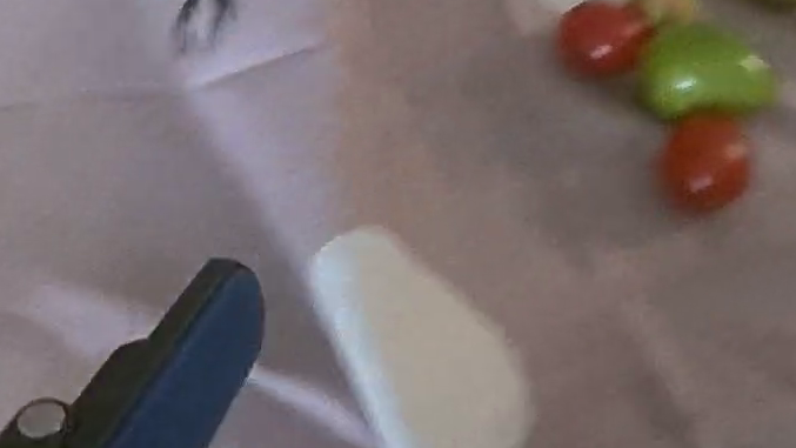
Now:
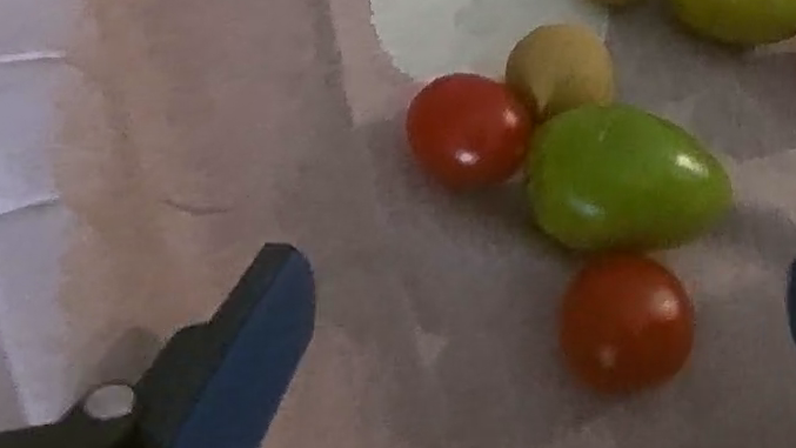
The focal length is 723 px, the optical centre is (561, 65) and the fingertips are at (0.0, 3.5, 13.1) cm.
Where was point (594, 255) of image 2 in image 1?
[684, 121]
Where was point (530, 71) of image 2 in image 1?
out of view
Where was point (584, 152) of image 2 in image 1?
[681, 52]
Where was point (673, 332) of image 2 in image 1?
[736, 171]
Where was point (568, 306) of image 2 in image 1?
[665, 154]
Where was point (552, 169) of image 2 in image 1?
[661, 57]
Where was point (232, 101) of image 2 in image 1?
[425, 15]
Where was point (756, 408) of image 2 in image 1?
[793, 231]
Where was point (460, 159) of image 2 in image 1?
[592, 55]
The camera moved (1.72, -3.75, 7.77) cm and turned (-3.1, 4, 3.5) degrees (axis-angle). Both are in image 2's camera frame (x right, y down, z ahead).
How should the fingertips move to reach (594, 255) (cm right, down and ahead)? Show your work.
Match in image 1: (684, 121)
Lens distortion: small
Without the rotation = (684, 121) rotated by (3.1, -4, -3.5) degrees = (634, 75)
Parallax in y = 75 - 255 = -180 px
Pixels from centre = 75 - 65 = 10 px
Depth = (focal length * move down - pixels from centre * move ahead) / parallax = (723 * (-3.75) - 10 * 7.77) / (-180) = (-2711.25 - 77.7) / (-180) = -2788.95 / (-180) = 15.5 cm
Right of the camera = (x - centre x) * depth / focal length = (594 - 561) * 15.5 / 723 = 0.7 cm
Down from the camera = (y - centre y) * depth / focal length = (255 - 65) * 15.5 / 723 = 4.1 cm
From the fingertips = (right, down, depth) - fingertips = (0.7, 4.1, 15.5) - (0.0, 3.5, 13.1) = (0.7, 0.6, 2.4) cm
Between the fingers? no
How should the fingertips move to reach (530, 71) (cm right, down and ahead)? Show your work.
Match in image 1: out of view, so can't triangulate
Depth by eye ≈ 16.9 cm
Right of the camera = (x - centre x) * depth / focal length = (530 - 561) * 16.9 / 723 = -0.7 cm
Down from the camera = (y - centre y) * depth / focal length = (71 - 65) * 16.9 / 723 = 0.1 cm
From the fingertips = (right, down, depth) - fingertips = (-0.7, 0.1, 16.9) - (0.0, 3.5, 13.1) = (-0.7, -3.4, 3.8) cm
Between the fingers? no
